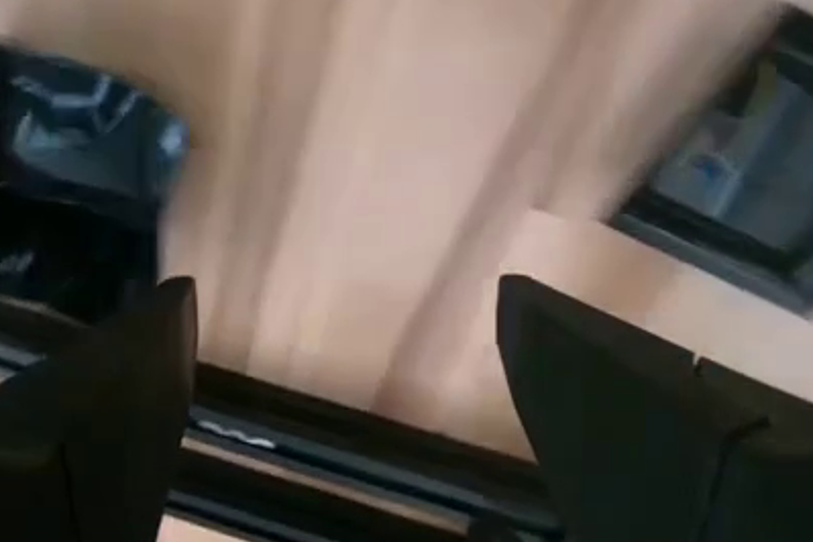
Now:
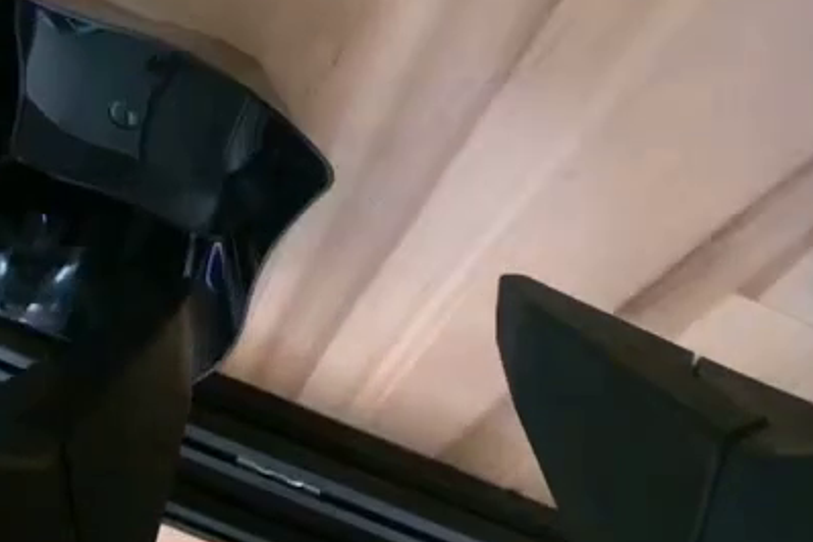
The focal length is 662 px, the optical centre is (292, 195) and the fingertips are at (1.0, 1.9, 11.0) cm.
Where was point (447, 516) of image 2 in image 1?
[406, 462]
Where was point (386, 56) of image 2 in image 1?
[238, 75]
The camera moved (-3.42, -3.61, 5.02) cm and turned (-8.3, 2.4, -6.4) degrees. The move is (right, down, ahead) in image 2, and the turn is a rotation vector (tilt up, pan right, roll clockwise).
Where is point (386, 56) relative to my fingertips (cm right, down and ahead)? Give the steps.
Match in image 1: (238, 75)
Lens distortion: small
Corrected for the turn = (238, 75) rotated by (8.3, -2.4, 6.4) degrees = (227, -35)
Shift in x = 227 - 386 = -159 px
Pixels from centre = 227 - 292 = -65 px
Depth = (focal length * move right - pixels from centre * move ahead) / shift = (662 * (-3.42) - (-65) * 5.02) / (-159) = (-2264.04 - (-326.3)) / (-159) = -1937.74 / (-159) = 12.2 cm
Right of the camera = (x - centre x) * depth / focal length = (386 - 292) * 12.2 / 662 = 1.7 cm
Down from the camera = (y - centre y) * depth / focal length = (56 - 195) * 12.2 / 662 = -2.6 cm
From the fingertips = (right, down, depth) - fingertips = (1.7, -2.6, 12.2) - (1.0, 1.9, 11.0) = (0.7, -4.5, 1.2) cm
Would the fingertips close on that exact spot? no
